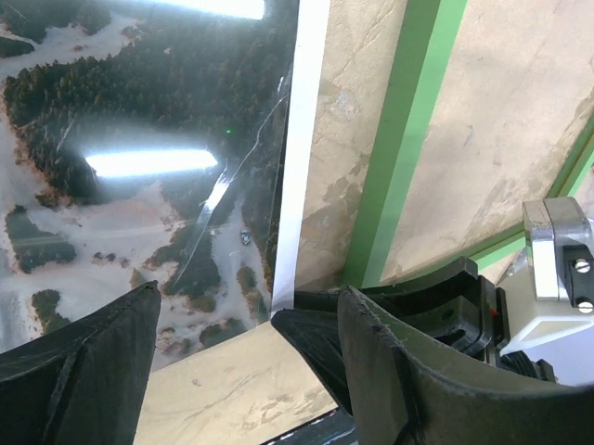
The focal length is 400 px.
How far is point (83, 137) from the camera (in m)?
0.148
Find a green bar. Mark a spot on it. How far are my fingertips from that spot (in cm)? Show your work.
Where the fingertips would meet: pixel (249, 291), depth ≈ 14.8 cm
Green bar: pixel (391, 176), depth ≈ 24.0 cm
Ahead = object depth - fingertip depth = 24.0 - 14.8 = 9.2 cm
Right of the fingertips ≈ 8.1 cm
Down from the fingertips ≈ -5.4 cm
Total distance = sqrt(ahead^2 + right^2 + down^2) = sqrt(9.2^2 + 8.1^2 + (-5.4)^2) = 13.4 cm
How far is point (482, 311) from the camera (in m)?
0.208
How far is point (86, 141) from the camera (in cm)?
14.9
